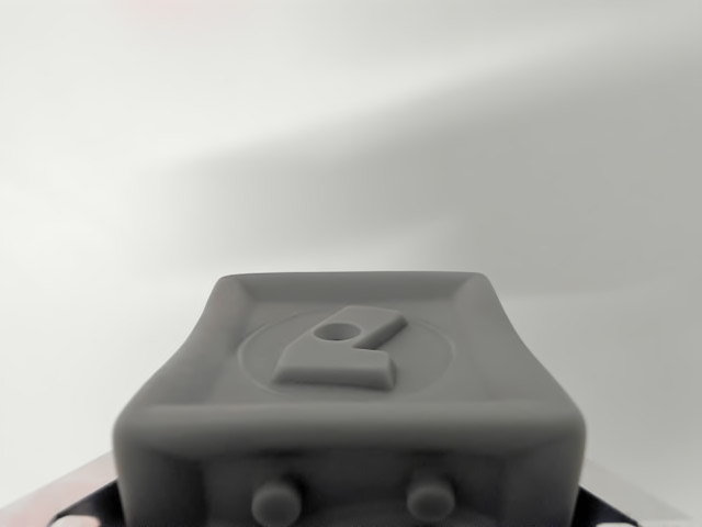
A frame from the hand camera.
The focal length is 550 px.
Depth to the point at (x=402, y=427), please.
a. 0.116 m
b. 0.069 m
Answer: b. 0.069 m
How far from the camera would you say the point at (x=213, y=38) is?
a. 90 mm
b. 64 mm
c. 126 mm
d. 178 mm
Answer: d. 178 mm
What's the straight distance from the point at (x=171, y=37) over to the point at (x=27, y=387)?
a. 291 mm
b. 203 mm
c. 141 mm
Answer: c. 141 mm
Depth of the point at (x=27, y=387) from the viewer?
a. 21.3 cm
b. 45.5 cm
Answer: a. 21.3 cm
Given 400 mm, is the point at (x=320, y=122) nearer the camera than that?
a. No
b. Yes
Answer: b. Yes
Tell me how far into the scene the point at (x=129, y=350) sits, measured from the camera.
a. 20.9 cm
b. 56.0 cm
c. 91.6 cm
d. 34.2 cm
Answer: a. 20.9 cm
